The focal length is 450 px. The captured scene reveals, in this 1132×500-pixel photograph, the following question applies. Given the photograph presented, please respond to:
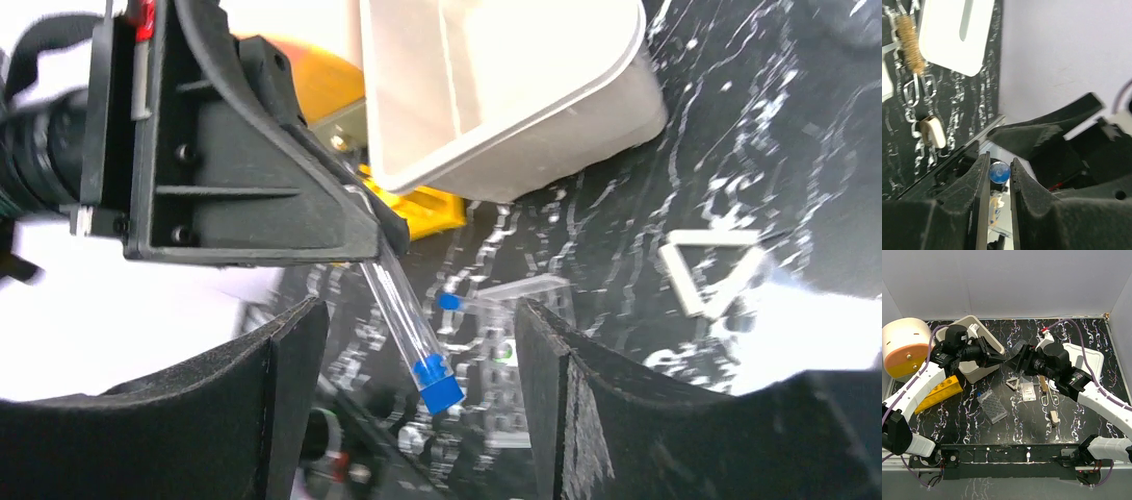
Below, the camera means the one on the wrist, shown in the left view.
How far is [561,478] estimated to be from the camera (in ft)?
0.308

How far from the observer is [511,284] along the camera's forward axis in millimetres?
421

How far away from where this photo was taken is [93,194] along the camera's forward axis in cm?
15.0

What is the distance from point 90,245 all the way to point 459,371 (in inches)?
20.59

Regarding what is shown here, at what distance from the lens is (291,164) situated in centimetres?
15.6

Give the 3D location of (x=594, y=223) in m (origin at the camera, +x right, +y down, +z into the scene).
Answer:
(0.129, -0.026, 0.381)

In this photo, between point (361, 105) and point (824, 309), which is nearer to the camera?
point (824, 309)

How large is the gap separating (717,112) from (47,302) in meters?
0.779

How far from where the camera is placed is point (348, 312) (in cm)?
58.9

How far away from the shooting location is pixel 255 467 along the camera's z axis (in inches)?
3.53

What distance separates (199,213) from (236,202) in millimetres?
16

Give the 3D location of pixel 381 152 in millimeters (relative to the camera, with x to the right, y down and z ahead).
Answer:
(-47, -81, 357)

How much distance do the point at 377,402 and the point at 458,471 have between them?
0.444ft

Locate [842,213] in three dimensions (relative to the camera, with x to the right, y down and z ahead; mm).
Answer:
(245, -25, 273)

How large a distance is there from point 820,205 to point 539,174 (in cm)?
18.7

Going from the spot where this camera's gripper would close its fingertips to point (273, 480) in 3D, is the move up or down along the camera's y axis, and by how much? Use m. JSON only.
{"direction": "down", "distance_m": 0.033}

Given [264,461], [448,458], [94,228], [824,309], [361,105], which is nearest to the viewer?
[264,461]

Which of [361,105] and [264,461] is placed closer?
[264,461]

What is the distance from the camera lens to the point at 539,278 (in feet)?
1.329

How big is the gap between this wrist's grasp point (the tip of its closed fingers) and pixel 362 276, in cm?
44.3

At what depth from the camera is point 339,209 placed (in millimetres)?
151

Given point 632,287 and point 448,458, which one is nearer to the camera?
point 632,287

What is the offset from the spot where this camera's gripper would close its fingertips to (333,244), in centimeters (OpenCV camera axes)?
(-2.8, -2.1, 0.1)

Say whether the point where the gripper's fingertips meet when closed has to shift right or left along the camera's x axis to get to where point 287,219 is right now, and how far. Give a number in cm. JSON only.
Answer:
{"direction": "left", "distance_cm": 4.5}

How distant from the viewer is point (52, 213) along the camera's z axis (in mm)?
196

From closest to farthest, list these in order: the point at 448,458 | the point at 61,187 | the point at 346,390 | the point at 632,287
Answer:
the point at 61,187, the point at 632,287, the point at 448,458, the point at 346,390

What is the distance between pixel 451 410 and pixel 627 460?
409 mm
